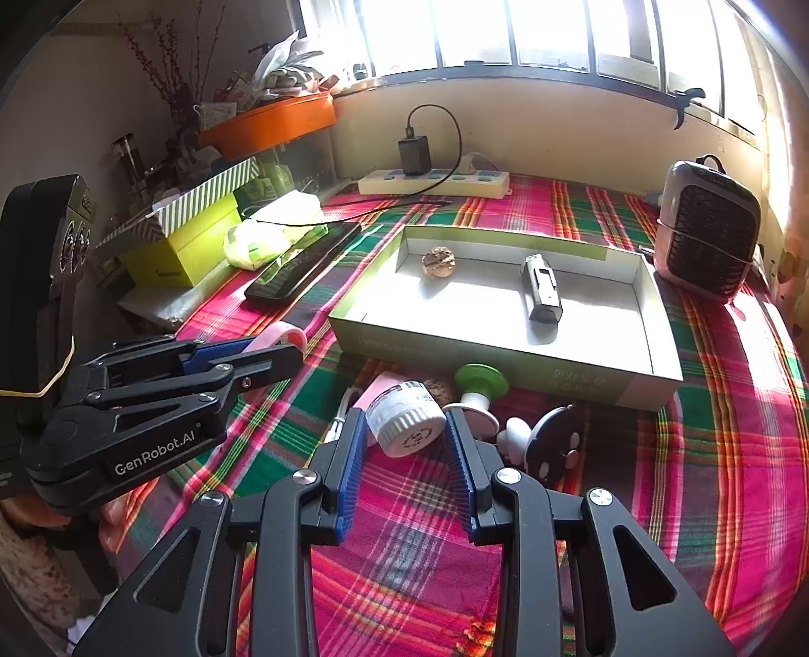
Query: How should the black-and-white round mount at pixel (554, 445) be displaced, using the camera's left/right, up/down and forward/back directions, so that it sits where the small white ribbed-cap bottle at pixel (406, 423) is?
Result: Left: 7.6 centimeters, up: 2.4 centimeters, back: 3.2 centimeters
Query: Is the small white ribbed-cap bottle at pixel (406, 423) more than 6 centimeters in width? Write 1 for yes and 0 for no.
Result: 0
